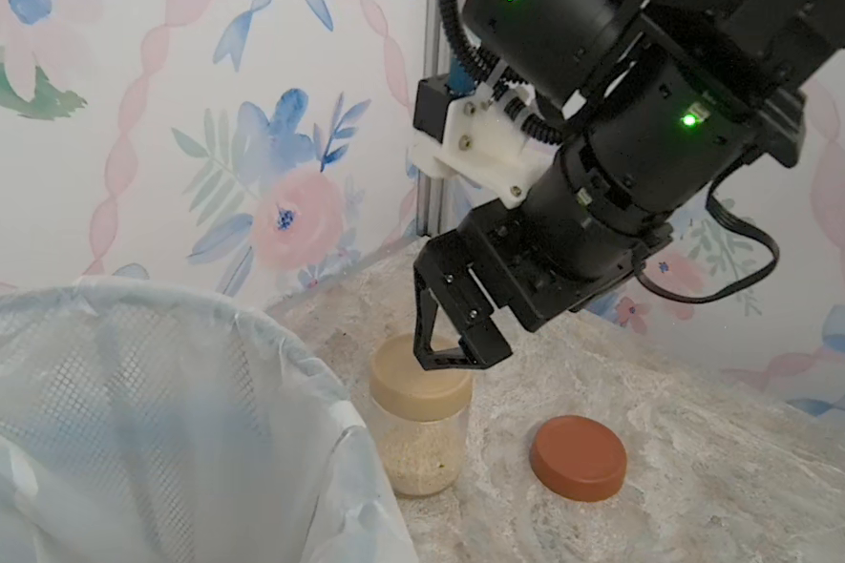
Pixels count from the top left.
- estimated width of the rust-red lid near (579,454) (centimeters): 7.9
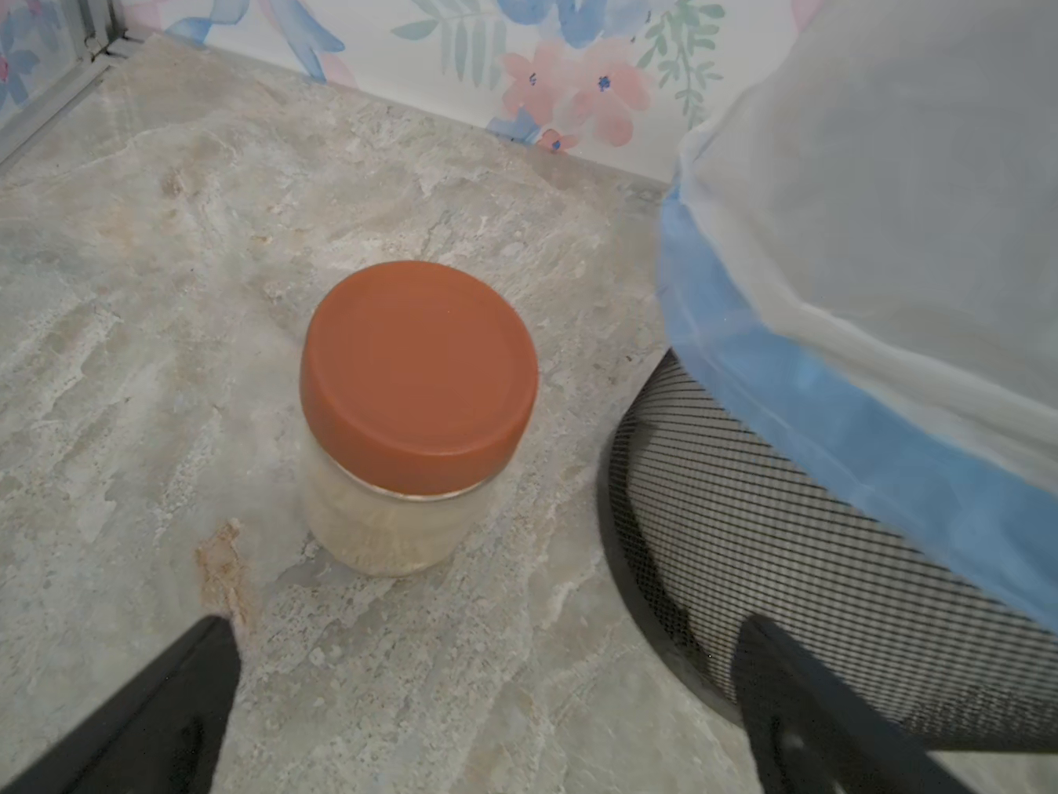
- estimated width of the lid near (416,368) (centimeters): 7.6
